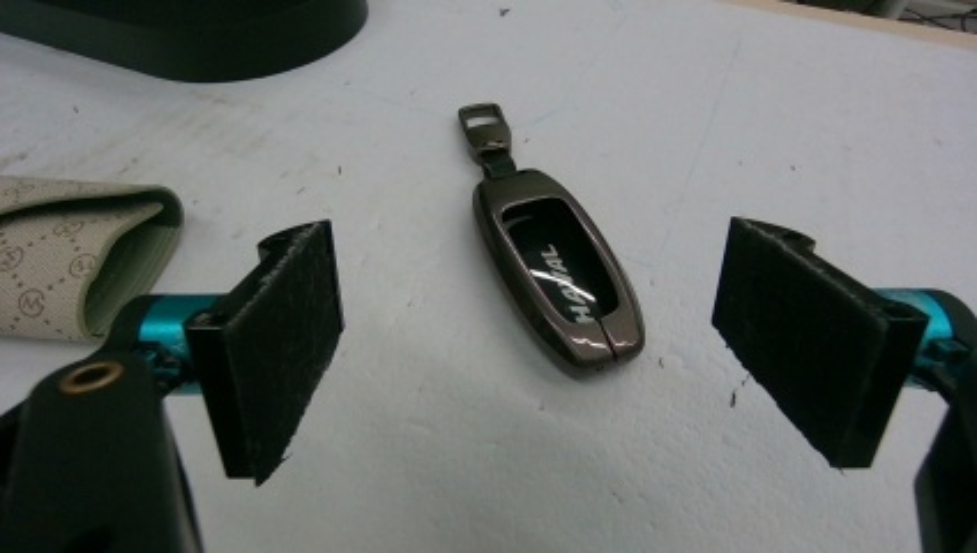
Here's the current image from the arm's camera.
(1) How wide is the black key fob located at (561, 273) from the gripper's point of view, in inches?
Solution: 1.4 in
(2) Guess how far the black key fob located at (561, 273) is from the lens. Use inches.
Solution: 6.6 in
